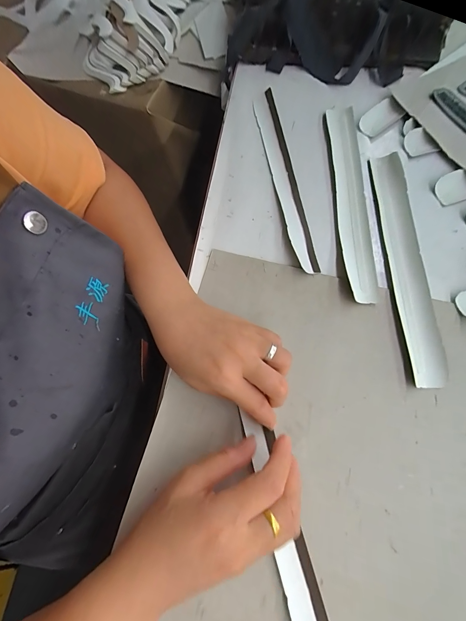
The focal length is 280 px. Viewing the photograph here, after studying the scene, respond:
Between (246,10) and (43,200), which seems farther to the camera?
(246,10)

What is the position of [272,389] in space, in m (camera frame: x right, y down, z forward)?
(0.030, 0.060, 0.213)

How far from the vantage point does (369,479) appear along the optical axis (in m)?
0.233

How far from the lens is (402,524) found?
0.223m

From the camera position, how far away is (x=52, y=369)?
200 mm

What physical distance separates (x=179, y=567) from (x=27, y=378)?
14.9 cm

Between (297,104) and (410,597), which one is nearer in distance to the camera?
(410,597)

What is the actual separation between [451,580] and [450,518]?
4.0 centimetres

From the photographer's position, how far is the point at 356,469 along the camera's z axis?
235 millimetres

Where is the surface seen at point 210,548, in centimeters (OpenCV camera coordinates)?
(-1.3, 13.7, 16.2)

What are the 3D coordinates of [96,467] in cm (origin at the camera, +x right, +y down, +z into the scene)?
(-15.5, 17.9, 32.1)

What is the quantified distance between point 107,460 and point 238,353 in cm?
23.6

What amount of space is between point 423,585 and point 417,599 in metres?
0.011

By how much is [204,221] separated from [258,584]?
32.5cm

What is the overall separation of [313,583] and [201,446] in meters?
0.129

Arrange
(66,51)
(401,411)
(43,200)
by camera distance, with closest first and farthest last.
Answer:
1. (43,200)
2. (401,411)
3. (66,51)

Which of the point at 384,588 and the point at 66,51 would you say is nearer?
the point at 384,588

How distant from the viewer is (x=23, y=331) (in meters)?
0.185

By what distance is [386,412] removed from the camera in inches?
9.78

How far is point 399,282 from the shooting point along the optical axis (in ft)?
0.922

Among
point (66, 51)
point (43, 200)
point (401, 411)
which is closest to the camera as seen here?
point (43, 200)

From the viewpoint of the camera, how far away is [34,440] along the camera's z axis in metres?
0.186
